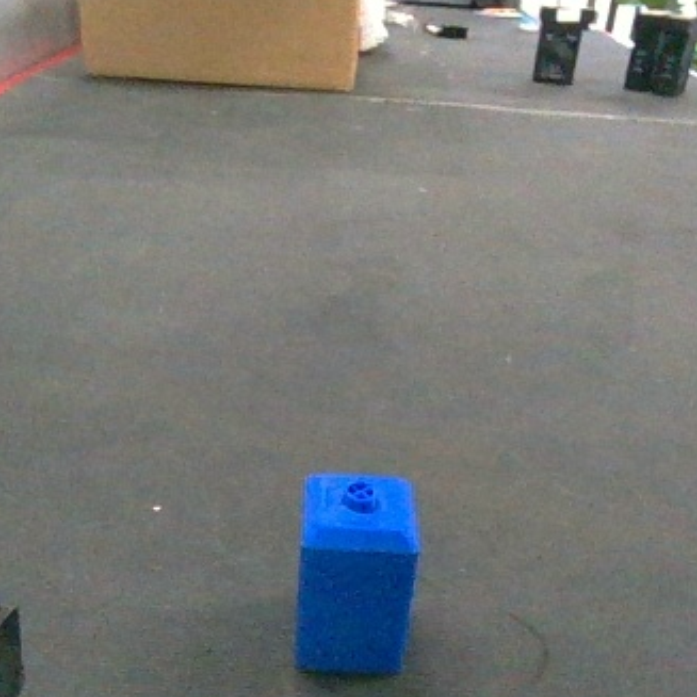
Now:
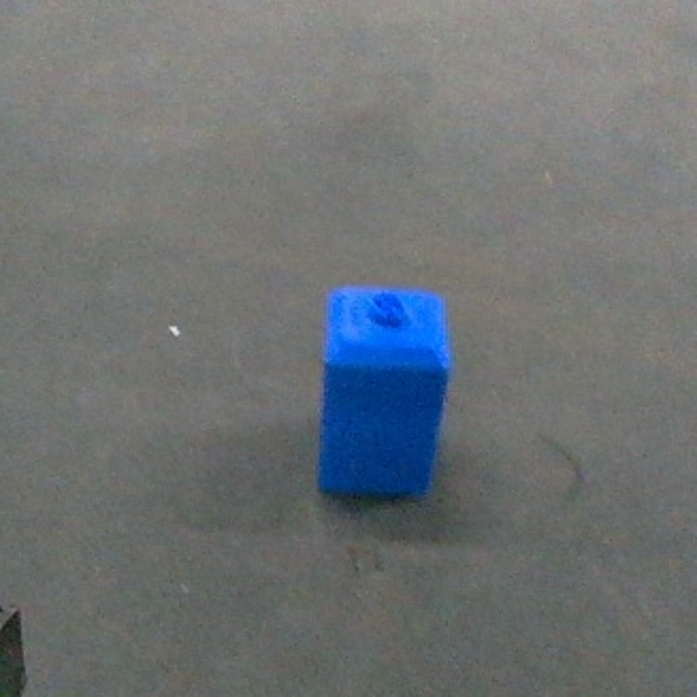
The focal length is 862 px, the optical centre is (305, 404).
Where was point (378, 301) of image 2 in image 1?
[350, 487]
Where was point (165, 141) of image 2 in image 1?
[150, 323]
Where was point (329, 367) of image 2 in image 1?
[305, 549]
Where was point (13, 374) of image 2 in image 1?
out of view
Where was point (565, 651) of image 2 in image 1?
out of view
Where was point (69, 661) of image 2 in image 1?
out of view
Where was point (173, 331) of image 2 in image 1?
[156, 510]
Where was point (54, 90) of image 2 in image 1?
[47, 274]
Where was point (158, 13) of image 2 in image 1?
[146, 203]
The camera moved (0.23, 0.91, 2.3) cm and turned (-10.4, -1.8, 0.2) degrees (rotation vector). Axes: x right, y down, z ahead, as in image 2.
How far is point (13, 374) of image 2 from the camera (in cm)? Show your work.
Same point in image 1: out of view, so can't triangulate
Depth ~ 39.6 cm
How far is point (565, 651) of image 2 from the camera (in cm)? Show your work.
Same point in image 1: out of view, so can't triangulate
Depth ~ 29.2 cm
